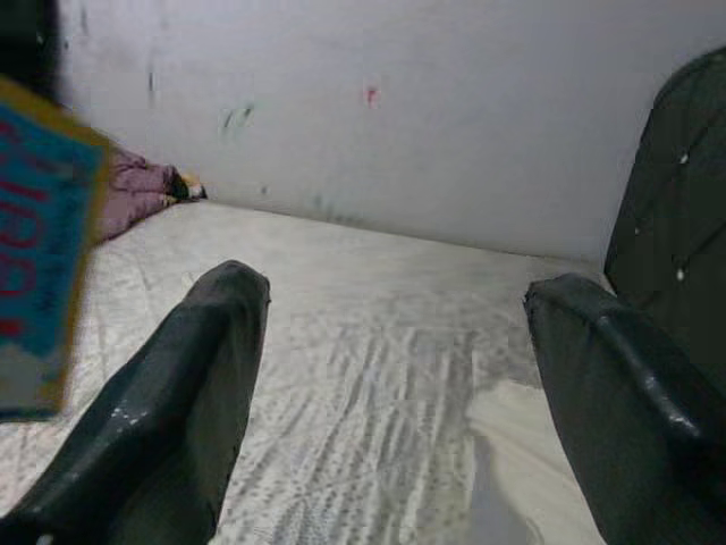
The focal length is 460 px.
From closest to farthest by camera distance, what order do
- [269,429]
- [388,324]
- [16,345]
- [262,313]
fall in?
[262,313] < [16,345] < [269,429] < [388,324]

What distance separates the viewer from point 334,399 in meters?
0.70

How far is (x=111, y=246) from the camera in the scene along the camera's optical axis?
116.7cm

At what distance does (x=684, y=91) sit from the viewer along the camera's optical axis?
3.055 feet

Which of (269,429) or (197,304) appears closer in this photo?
(197,304)

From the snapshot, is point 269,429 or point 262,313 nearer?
point 262,313

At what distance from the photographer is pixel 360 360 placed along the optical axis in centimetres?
79.6

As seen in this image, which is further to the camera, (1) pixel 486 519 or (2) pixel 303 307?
(2) pixel 303 307

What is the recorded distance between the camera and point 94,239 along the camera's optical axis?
256mm

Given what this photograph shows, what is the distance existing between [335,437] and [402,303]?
40.9 cm

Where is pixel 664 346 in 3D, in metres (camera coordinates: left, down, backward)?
(-0.044, 0.012, -0.068)

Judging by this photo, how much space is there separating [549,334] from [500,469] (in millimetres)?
435

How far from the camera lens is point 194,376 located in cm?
6.2

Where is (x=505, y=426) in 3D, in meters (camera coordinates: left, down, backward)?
(-0.161, 0.181, -0.520)

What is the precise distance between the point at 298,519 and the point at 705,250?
0.74 meters

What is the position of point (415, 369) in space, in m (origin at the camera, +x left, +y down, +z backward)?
(-0.089, 0.175, -0.784)

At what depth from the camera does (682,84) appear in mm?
957

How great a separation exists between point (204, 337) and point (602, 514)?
7.0 centimetres

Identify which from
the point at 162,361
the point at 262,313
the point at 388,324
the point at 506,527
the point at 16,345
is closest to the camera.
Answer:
the point at 162,361

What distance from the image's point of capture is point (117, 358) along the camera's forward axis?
75.4cm

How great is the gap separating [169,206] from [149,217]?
0.349 feet

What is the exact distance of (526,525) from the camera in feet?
1.30

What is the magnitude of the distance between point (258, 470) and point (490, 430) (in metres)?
0.29
